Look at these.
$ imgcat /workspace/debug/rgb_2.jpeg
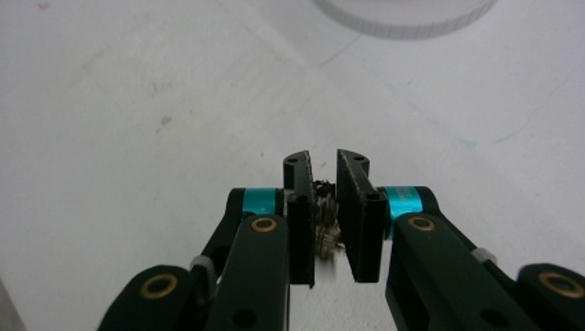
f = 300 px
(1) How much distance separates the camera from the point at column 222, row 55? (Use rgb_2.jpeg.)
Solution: 24.4 cm
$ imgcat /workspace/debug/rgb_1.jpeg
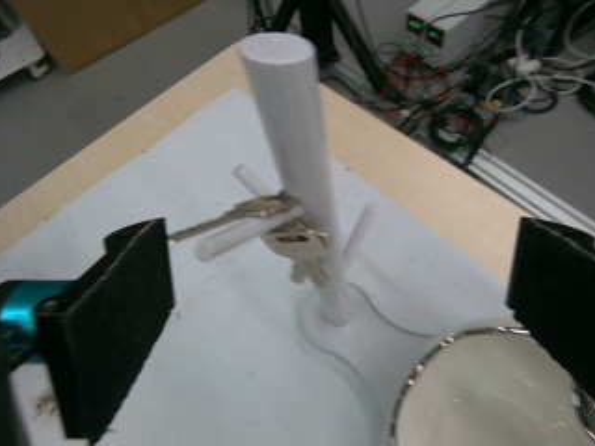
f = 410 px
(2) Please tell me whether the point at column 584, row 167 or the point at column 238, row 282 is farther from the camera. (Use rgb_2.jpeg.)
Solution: the point at column 584, row 167
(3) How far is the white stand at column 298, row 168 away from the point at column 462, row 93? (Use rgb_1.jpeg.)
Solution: 130.6 cm
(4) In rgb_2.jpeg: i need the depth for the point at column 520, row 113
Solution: 20.3 cm
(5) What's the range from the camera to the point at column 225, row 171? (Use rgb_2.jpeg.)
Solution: 21.6 cm
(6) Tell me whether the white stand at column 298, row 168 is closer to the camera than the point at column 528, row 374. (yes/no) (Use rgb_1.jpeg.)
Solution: yes
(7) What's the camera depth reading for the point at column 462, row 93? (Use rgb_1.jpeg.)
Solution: 127.2 cm
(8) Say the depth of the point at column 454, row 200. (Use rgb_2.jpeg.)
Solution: 19.3 cm
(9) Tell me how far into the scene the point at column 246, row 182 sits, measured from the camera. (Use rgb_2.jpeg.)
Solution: 21.2 cm
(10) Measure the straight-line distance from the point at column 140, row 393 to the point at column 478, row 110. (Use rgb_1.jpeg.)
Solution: 125.5 cm
